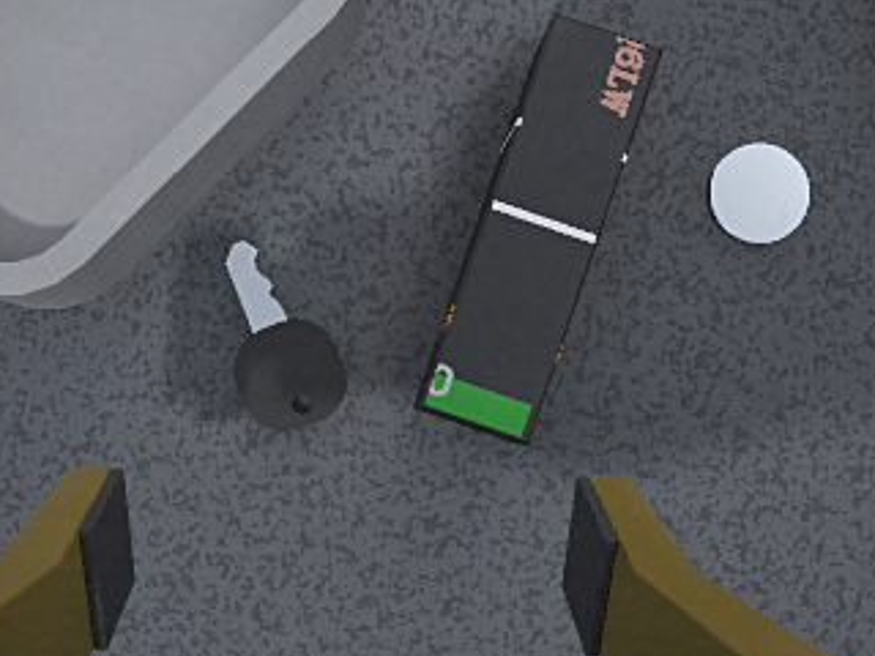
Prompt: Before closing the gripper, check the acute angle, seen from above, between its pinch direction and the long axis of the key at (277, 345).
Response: ~67°

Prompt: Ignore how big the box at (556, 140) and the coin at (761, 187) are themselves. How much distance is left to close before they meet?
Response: ~2.1 centimetres

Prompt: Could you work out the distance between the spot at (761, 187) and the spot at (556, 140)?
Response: ~5.0 centimetres

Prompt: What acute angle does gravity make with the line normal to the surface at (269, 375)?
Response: ~0°

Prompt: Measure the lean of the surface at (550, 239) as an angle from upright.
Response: ~90°

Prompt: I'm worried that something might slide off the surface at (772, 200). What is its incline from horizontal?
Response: ~0°

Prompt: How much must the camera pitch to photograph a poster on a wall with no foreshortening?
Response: ~83°

